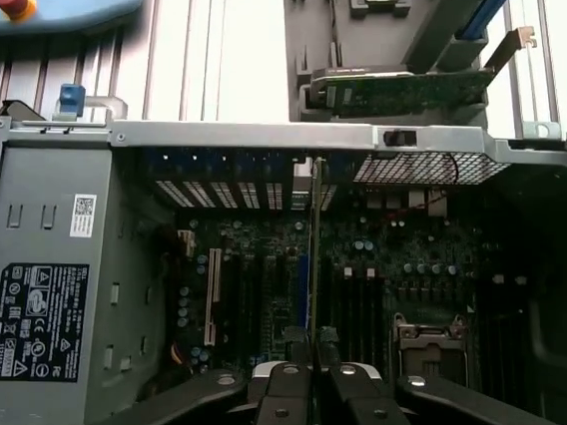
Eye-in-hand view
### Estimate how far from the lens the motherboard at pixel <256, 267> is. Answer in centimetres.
36.6 centimetres

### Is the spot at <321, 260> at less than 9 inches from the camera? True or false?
false

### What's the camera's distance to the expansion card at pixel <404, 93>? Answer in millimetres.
360 millimetres

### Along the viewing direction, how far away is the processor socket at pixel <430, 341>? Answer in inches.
13.6 inches

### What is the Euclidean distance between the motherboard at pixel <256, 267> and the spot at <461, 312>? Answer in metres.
0.193 metres

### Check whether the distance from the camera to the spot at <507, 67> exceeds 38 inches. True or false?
false

